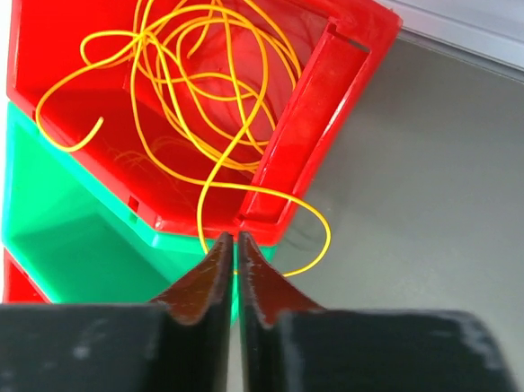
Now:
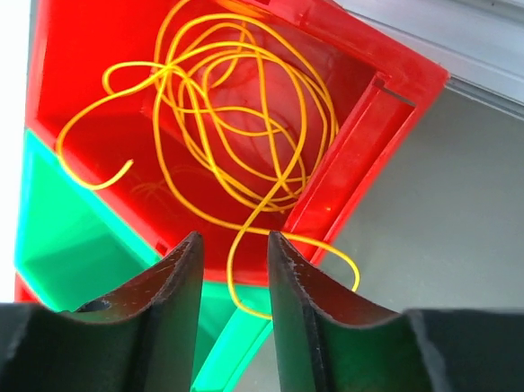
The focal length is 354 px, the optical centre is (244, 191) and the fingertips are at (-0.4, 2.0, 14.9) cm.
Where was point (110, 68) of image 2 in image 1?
[86, 37]
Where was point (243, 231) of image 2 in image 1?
[213, 186]
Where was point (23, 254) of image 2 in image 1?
[10, 229]
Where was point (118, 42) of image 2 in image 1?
[94, 12]
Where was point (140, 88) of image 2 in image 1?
[118, 58]
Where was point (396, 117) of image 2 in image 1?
[352, 65]
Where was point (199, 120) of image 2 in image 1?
[169, 85]
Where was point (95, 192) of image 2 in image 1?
[73, 155]
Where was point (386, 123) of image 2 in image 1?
[343, 71]
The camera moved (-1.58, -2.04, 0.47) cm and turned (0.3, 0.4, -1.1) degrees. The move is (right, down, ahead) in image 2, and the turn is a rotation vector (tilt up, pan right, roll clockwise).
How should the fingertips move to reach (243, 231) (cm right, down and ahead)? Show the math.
In image 1: (213, 186)
Lens distortion: small
Corrected for the turn = (213, 186) rotated by (-0.3, -0.4, 1.1) degrees = (211, 187)
Shift in y = 187 - 231 = -44 px
Pixels from centre = 187 - 191 = -4 px
Depth = (focal length · move down - pixels from centre · move ahead) / shift = (354 · (-2.04) - (-4) · 0.47) / (-44) = (-722.16 - (-1.88)) / (-44) = -720.28 / (-44) = 16.4 cm
Right of the camera = (x - centre x) · depth / focal length = (243 - 244) · 16.4 / 354 = 0.0 cm
Down from the camera = (y - centre y) · depth / focal length = (231 - 191) · 16.4 / 354 = 1.9 cm
Offset = (right, down, depth) - fingertips = (0.0, 1.9, 16.4) - (-0.4, 2.0, 14.9) = (0.4, -0.1, 1.5) cm
Between the fingers? maybe
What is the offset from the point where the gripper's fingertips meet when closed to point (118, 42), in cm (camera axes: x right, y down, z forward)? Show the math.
In image 1: (94, 12)
Lens distortion: small
Corrected for the turn = (94, 12) rotated by (-0.3, -0.4, 1.1) degrees = (95, 11)
Shift in y = 11 - 42 = -31 px
Pixels from centre = 11 - 191 = -180 px
Depth = (focal length · move down - pixels from centre · move ahead) / shift = (354 · (-2.04) - (-180) · 0.47) / (-31) = (-722.16 - (-84.6)) / (-31) = -637.56 / (-31) = 20.6 cm
Right of the camera = (x - centre x) · depth / focal length = (118 - 244) · 20.6 / 354 = -7.3 cm
Down from the camera = (y - centre y) · depth / focal length = (42 - 191) · 20.6 / 354 = -8.7 cm
Offset = (right, down, depth) - fingertips = (-7.3, -8.7, 20.6) - (-0.4, 2.0, 14.9) = (-6.9, -10.7, 5.7) cm
Between the fingers? no
